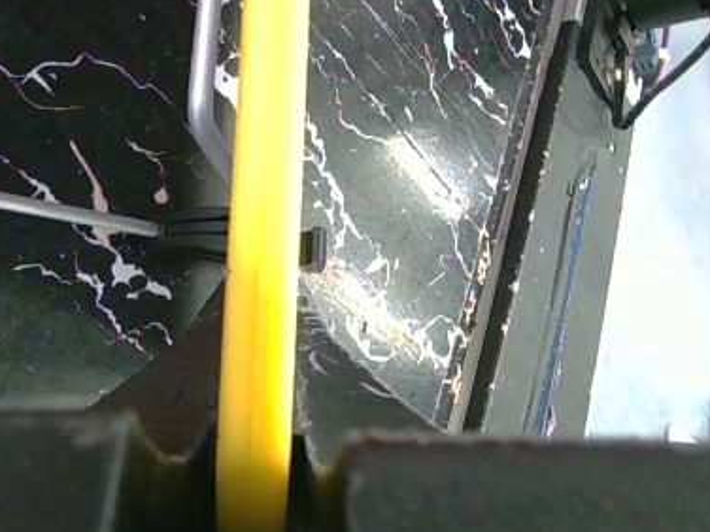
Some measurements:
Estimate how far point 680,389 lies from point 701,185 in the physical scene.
8.6 inches.
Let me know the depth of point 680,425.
26.5 inches.
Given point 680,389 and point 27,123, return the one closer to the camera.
Point 27,123.
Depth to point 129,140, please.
9.6 inches.
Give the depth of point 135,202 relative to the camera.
9.7 inches.
